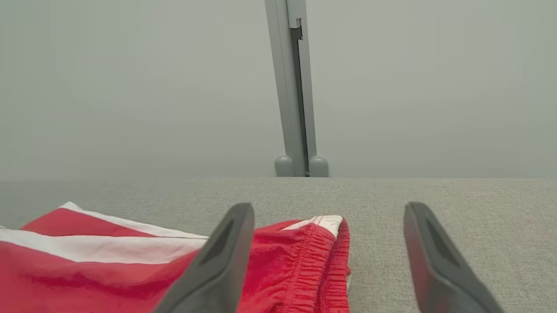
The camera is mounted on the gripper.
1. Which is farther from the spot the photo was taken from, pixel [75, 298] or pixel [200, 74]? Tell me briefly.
I'd go with pixel [200, 74].
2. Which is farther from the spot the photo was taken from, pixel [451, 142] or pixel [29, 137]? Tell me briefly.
I'd go with pixel [29, 137].
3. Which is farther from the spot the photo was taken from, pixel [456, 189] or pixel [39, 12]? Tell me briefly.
I'd go with pixel [39, 12].
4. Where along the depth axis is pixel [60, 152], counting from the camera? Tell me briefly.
The depth is 902 mm.
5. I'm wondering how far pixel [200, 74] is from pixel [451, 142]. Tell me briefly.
About 494 mm, straight-line.
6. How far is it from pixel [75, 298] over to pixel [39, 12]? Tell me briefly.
That's roughly 681 mm.
